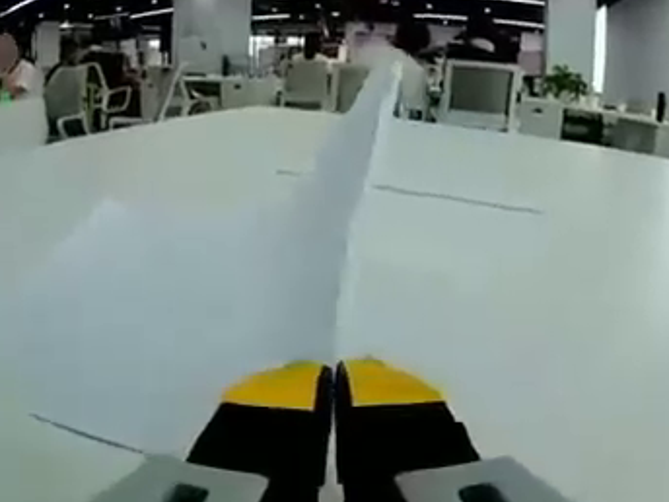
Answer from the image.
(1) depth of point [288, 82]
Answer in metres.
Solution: approximately 3.703 m
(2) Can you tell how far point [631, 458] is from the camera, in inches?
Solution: approximately 4.5 in
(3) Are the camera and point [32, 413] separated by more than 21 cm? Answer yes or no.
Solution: no
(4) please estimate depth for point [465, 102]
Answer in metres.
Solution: approximately 2.232 m
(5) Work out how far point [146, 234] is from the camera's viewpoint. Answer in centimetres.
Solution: approximately 28.9 cm
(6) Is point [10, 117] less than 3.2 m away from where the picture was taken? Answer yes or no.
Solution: yes
